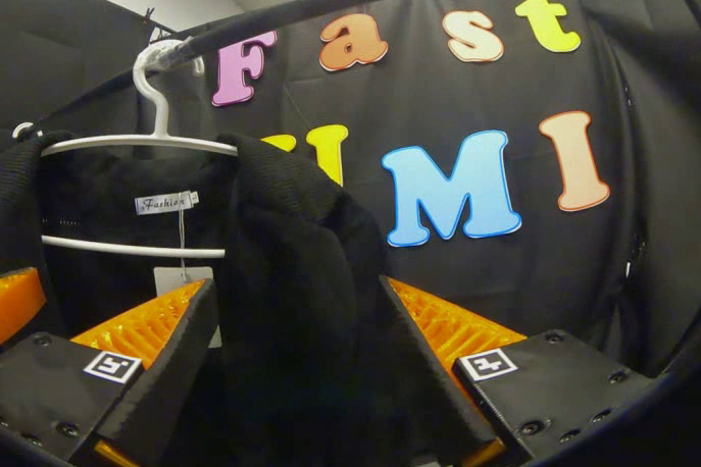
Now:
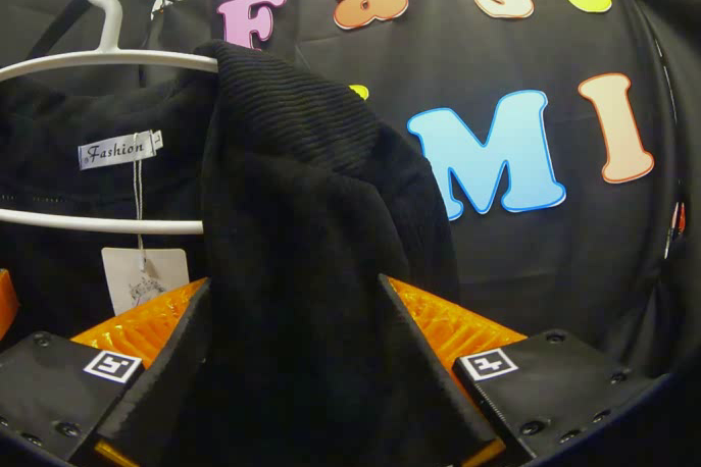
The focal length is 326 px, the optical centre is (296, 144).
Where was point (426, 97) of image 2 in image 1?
[399, 136]
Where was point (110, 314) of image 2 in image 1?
hidden
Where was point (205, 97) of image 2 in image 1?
[227, 171]
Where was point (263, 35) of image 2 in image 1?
[255, 73]
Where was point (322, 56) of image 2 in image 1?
[308, 96]
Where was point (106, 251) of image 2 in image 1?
[157, 269]
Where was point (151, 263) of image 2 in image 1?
[189, 277]
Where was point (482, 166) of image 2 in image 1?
[446, 198]
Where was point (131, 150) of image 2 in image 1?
[175, 203]
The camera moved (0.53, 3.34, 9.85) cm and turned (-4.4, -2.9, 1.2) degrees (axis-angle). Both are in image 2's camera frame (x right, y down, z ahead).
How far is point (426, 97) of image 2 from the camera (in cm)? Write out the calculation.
Match in image 1: (399, 136)
Lens distortion: too large to triangulate
Depth by eye: about 73.4 cm
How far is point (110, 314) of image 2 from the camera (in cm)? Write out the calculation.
Match in image 1: hidden, so can't triangulate
Depth by eye: about 14.6 cm
